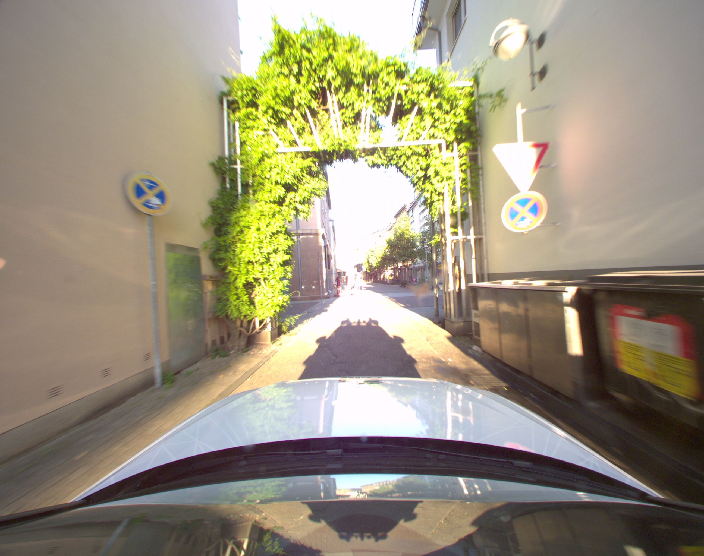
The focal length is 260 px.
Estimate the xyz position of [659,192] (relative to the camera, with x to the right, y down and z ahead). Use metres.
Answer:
(3.07, -0.84, 2.67)

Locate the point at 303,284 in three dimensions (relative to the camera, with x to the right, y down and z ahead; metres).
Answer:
(-4.19, 0.58, 20.54)

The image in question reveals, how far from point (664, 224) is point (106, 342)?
6.33 meters

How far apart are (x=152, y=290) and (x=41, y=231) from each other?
1528 mm

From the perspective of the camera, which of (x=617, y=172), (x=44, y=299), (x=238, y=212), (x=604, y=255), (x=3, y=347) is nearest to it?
(x=3, y=347)

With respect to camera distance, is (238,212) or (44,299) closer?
(44,299)

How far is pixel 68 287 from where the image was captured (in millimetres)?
2828

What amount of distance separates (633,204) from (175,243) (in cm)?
643

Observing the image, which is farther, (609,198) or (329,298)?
(329,298)

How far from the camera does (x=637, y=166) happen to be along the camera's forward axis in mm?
2867

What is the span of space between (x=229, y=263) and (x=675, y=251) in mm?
6804

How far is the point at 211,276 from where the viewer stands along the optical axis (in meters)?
5.55

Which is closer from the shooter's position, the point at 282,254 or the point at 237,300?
the point at 237,300

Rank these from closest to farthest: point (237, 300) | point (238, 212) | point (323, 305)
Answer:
point (237, 300) < point (238, 212) < point (323, 305)

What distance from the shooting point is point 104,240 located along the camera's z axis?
3.26 m

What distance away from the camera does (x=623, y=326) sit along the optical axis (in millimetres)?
2319

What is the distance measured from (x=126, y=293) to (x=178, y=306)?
109cm

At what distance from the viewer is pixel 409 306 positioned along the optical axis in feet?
42.1

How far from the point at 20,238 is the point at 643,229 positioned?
245 inches

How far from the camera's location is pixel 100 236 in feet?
10.6

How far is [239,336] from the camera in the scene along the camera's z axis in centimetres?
574

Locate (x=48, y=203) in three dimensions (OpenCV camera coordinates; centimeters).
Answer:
(-314, -73, 268)

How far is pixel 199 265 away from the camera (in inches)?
227
